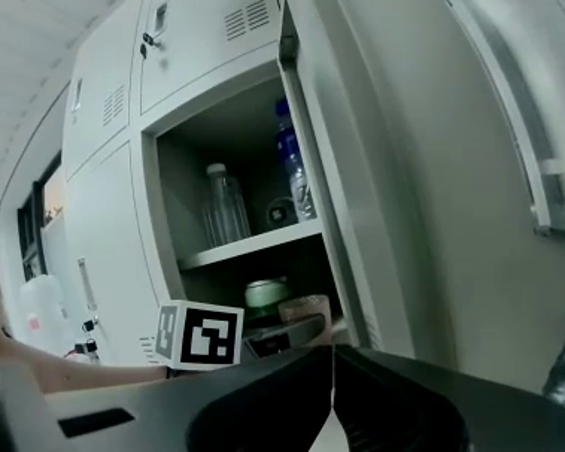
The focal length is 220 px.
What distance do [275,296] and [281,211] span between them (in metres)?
0.17

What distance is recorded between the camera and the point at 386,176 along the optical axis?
9.9cm

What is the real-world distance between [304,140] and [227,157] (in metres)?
0.32

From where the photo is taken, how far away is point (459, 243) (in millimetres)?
70

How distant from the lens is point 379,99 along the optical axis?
10.1cm

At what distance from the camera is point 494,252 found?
0.05 metres

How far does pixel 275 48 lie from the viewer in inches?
10.21

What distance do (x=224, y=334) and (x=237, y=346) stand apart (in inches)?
0.73

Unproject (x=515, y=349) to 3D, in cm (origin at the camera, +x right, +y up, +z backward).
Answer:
(7.7, -4.3, -4.5)

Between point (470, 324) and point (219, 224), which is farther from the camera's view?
point (219, 224)

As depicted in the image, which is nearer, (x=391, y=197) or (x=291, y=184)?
(x=391, y=197)

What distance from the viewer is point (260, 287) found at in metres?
0.38

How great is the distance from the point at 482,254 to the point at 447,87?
0.197 feet

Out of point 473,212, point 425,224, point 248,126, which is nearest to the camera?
point 473,212

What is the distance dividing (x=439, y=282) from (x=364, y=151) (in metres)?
0.07

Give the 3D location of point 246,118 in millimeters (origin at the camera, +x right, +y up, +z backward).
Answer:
(-71, 197, -405)

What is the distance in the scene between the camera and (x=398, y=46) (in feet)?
0.24

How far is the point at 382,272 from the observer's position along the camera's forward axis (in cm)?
10.5

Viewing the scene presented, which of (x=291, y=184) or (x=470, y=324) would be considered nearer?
(x=470, y=324)

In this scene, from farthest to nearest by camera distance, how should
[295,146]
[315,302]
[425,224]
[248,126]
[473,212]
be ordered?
[248,126], [295,146], [315,302], [425,224], [473,212]

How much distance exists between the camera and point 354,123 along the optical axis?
0.343 ft

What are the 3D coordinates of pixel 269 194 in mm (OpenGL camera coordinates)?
(-36, 82, -598)

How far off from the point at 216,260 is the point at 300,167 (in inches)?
7.82
